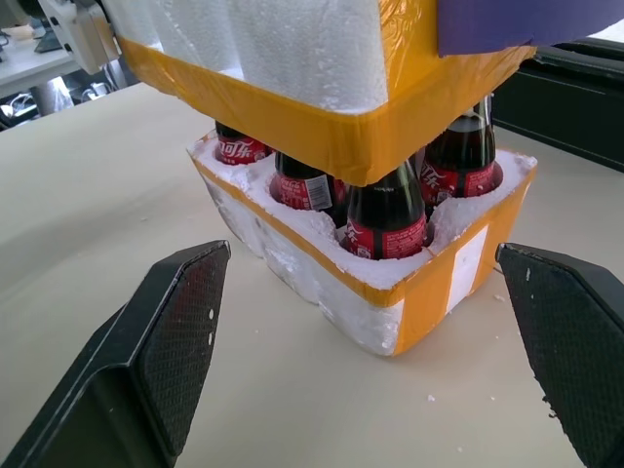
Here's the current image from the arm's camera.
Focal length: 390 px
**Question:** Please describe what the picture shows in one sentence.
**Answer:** The picture shows dark bottles with red labels seated in a white foam container edged with orange tape, with a similar taped foam piece above them and black gripper fingers in the foreground.

**Question:** the spot at (164, 378) further from lens than the cola bottles at pixel (385, 221)
**Answer:** no

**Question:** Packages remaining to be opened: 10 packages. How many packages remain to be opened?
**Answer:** There are 10 packages remaining to be opened.

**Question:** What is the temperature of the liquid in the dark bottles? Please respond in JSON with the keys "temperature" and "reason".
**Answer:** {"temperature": null, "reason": "The temperature of the liquid cannot be determined from a photo."}

**Question:** So which is further, the spot at (556, 265) or the spot at (352, 207)?
**Answer:** The more distant is the spot at (352, 207).

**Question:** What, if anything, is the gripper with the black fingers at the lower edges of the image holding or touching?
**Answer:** Nothing, as far as is visible.

